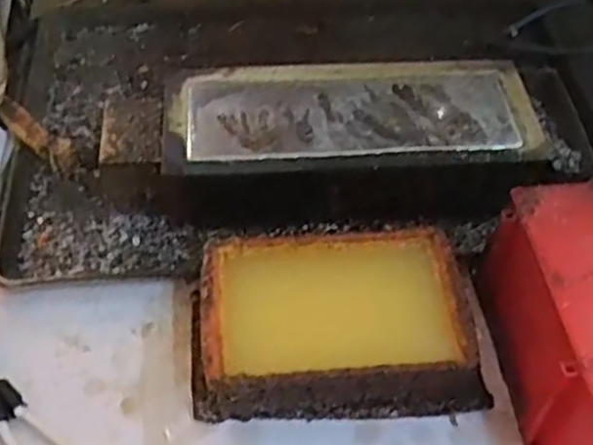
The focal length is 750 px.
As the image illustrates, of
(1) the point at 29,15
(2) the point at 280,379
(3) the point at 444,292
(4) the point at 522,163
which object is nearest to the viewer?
(2) the point at 280,379

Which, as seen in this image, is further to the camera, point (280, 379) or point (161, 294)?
point (161, 294)

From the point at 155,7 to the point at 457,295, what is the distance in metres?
0.55

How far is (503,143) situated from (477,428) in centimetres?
25.0

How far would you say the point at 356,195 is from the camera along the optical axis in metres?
0.66

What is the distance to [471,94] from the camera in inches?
27.36

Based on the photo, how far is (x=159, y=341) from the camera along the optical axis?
609 mm

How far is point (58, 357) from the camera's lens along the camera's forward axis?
0.61 m

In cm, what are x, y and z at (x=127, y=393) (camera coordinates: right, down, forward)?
(-13.2, 13.3, 58.6)

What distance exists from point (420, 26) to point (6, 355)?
59.3 centimetres

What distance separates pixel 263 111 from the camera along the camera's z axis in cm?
67.8

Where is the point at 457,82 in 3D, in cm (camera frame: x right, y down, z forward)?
(15.4, -13.3, 70.7)

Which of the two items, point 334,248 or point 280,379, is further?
point 334,248

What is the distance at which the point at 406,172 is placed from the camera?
645 millimetres

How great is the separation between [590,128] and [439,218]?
0.683 feet

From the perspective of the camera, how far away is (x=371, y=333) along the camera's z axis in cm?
59.1

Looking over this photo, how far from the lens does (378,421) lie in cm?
57.5

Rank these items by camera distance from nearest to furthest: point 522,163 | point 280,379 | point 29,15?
1. point 280,379
2. point 522,163
3. point 29,15

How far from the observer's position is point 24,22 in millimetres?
918

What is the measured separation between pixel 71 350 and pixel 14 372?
0.04 metres

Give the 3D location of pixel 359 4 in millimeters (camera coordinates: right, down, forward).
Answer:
(79, -275, 939)

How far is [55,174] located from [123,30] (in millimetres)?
236
